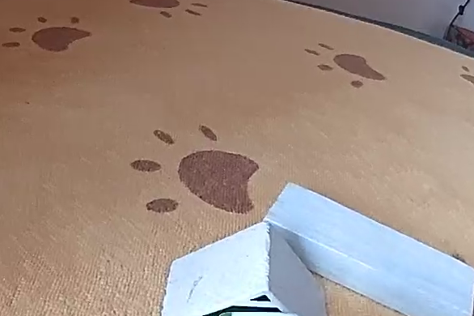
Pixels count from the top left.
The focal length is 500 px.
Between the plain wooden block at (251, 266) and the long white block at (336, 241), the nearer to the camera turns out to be the plain wooden block.
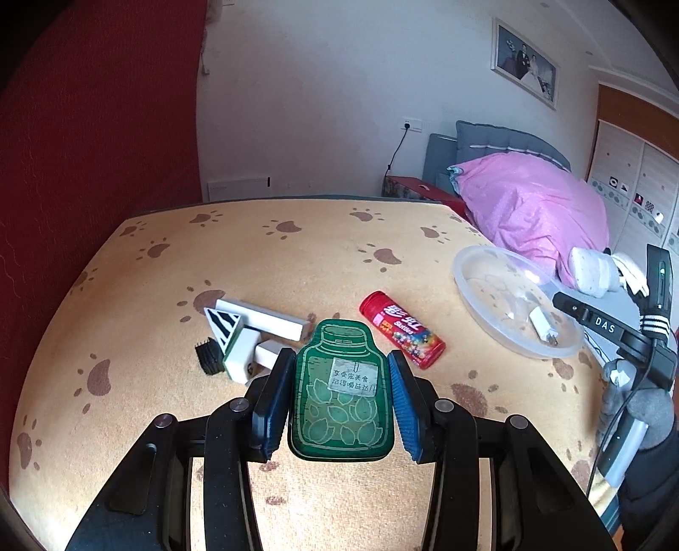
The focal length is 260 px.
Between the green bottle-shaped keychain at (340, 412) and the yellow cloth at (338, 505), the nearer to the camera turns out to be the green bottle-shaped keychain.
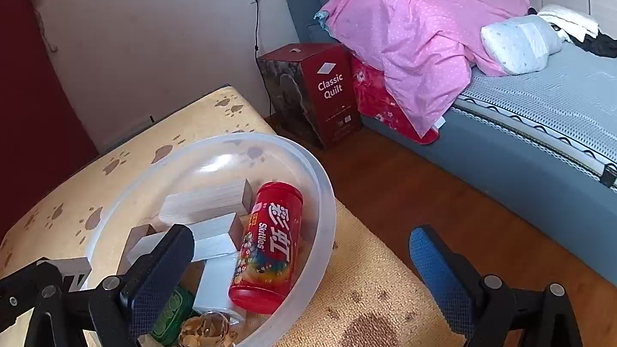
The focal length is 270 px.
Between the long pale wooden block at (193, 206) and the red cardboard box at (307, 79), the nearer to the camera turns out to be the long pale wooden block.
